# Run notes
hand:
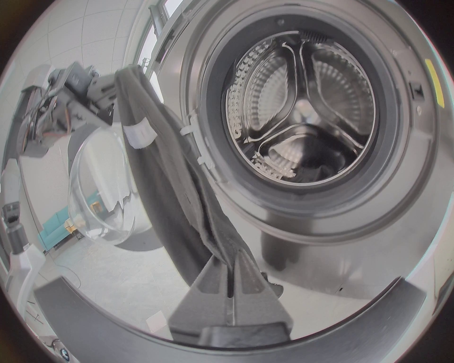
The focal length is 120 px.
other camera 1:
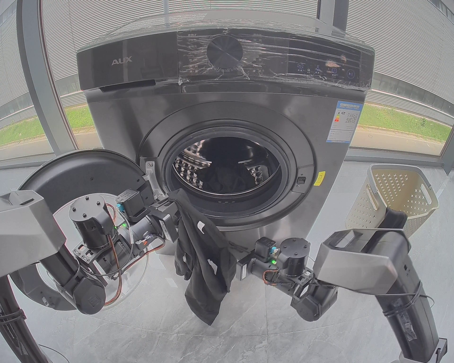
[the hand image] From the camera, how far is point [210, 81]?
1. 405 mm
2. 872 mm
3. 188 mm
3
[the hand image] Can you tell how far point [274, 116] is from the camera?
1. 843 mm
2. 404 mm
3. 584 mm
2
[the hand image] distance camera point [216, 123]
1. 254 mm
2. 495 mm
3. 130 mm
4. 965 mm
1
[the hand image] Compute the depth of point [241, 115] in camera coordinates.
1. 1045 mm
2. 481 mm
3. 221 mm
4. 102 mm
2
